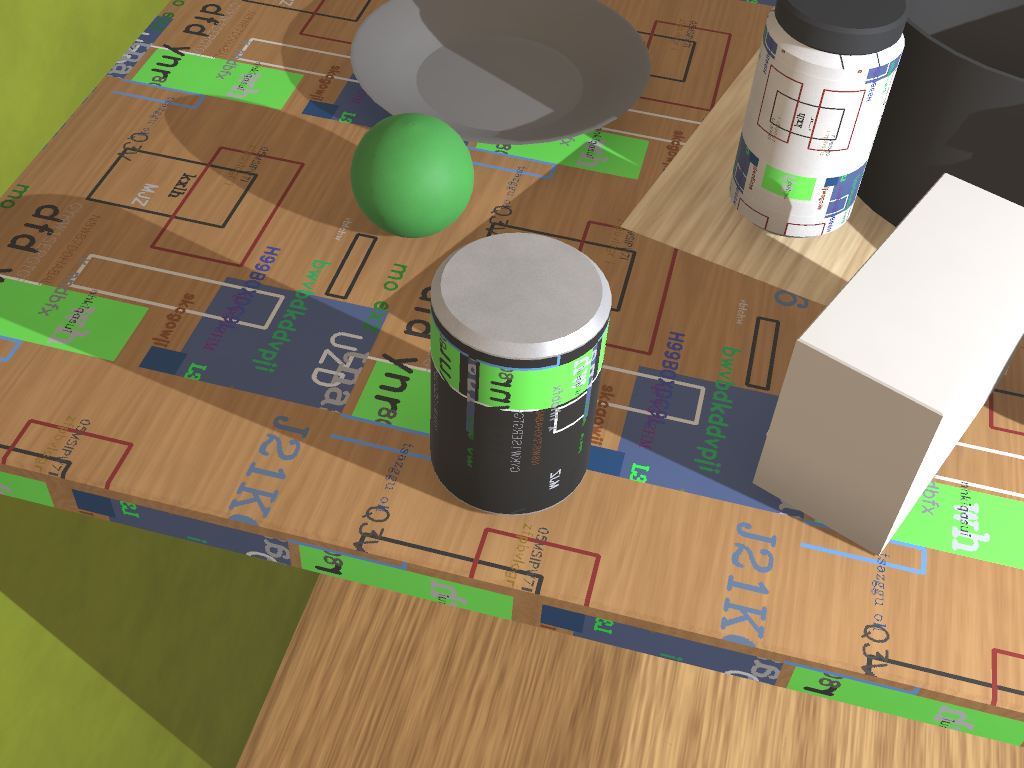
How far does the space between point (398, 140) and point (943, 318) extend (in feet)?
0.94

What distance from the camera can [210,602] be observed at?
118.6 cm

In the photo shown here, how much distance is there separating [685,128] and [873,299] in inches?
10.82

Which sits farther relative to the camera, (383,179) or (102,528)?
(102,528)

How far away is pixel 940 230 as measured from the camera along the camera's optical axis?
56.3 cm

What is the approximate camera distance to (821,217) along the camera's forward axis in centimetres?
68.8

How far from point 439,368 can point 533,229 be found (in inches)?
8.04

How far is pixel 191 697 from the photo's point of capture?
1.19 meters

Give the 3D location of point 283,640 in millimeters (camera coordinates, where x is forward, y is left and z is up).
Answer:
(1467, 269, -302)

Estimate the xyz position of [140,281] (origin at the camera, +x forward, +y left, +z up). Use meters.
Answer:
(0.655, 0.196, 0.054)

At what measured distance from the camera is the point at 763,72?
25.53 inches

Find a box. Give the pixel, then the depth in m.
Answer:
(899, 364), 0.504 m

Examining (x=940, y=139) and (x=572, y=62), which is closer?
(x=940, y=139)

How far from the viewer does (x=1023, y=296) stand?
53.5 cm

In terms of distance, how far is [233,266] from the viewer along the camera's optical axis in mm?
666

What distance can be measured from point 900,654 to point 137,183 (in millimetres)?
478

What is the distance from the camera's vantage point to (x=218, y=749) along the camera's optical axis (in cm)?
131.1

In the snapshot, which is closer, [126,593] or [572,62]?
[572,62]

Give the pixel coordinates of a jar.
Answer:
(815, 111)
